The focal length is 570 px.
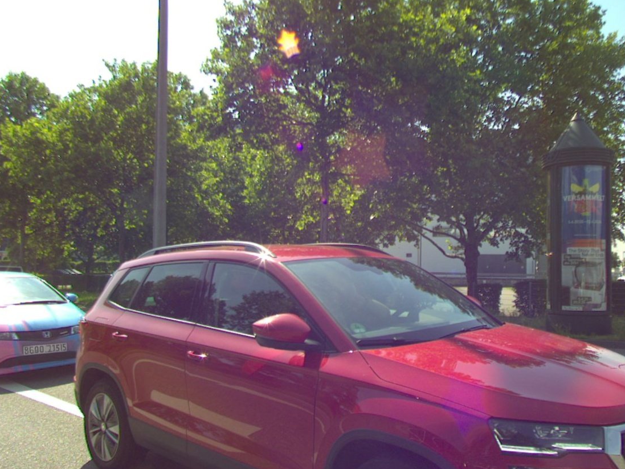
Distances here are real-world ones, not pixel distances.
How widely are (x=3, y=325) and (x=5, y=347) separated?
30 centimetres

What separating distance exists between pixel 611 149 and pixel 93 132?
72.9 feet

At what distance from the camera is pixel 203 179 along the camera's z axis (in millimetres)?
28847

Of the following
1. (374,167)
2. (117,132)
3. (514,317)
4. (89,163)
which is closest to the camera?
(514,317)

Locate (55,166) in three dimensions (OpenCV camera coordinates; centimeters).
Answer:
(-1122, -291, 2579)

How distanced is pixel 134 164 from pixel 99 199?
2672 mm

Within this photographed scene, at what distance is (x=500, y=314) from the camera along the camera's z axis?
3543 millimetres

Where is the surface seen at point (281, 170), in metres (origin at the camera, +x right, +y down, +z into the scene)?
(-1.12, -2.35, 21.92)

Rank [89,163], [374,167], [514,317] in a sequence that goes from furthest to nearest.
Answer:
[89,163] > [374,167] > [514,317]

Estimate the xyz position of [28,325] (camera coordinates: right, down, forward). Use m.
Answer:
(-3.67, 1.15, 7.58)

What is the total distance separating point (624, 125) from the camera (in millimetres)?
24640

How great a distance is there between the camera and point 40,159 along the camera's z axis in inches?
1112

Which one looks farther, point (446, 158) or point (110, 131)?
point (110, 131)

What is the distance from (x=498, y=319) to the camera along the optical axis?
11.8 ft

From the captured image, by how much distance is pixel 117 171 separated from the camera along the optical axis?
28.2 m

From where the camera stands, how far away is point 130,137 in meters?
30.0

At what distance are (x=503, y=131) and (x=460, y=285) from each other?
60.9 ft

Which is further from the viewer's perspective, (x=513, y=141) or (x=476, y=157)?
(x=513, y=141)

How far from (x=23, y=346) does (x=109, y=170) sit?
2108 cm

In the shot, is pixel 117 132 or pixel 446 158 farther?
pixel 117 132

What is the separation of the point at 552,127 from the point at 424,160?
5039mm

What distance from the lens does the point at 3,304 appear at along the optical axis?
9.39m

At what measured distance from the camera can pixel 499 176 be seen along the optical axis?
20.1 m
